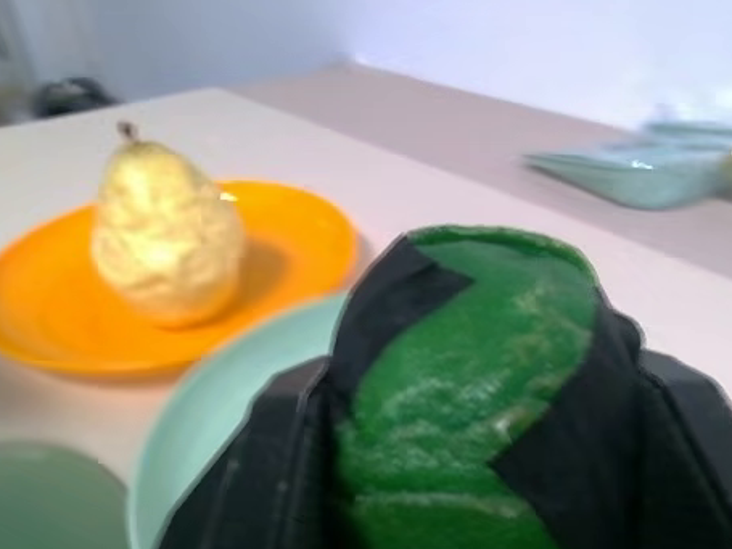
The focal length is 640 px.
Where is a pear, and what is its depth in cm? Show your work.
Pixel: (169, 237)
Edges: (144, 316), (192, 164)
Size in the image = √((192 - 144)² + (316 - 164)²) = 159 px
Physical size ≈ 7.4 cm
Distance from the camera = focal length × physical size / size in the image = 640 × 7.4 / 159 = 29.8 cm
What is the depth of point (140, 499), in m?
0.20
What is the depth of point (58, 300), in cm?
33.5
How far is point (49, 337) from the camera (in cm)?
30.5
